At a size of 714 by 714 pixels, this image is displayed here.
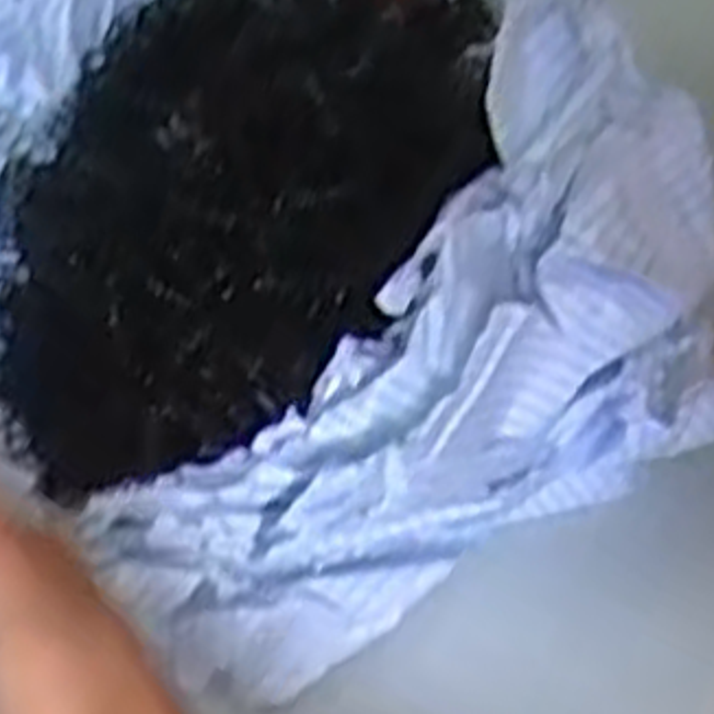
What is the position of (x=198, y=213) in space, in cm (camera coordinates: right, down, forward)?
(-5.1, -4.5, 50.3)

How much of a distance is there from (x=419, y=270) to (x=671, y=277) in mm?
85

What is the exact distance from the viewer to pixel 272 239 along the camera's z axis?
0.492 meters

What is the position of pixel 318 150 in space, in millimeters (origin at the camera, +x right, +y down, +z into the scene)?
(-12, -64, 492)

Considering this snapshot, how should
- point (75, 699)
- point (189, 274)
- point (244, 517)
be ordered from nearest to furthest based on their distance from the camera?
point (75, 699), point (244, 517), point (189, 274)

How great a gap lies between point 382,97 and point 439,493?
128 mm

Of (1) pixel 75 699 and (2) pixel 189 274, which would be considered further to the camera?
(2) pixel 189 274

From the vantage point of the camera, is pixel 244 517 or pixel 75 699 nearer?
pixel 75 699

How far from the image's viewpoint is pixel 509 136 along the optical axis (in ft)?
1.622

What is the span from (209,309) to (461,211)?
0.096 m

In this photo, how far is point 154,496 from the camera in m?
0.484

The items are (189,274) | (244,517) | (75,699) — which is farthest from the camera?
(189,274)

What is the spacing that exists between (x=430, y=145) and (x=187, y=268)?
8.9 centimetres

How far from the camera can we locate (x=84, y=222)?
0.523m

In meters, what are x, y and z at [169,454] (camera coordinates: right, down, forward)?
(-0.059, 0.031, 0.498)

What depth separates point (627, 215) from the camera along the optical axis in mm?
486

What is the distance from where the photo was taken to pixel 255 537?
47.3 cm

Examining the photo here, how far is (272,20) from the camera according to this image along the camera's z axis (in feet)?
1.656

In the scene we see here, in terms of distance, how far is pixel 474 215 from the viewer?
19.19 inches

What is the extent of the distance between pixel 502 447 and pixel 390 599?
6.3cm

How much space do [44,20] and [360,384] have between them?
0.195 m

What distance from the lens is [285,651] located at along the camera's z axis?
487 millimetres

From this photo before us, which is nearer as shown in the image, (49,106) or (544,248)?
(544,248)
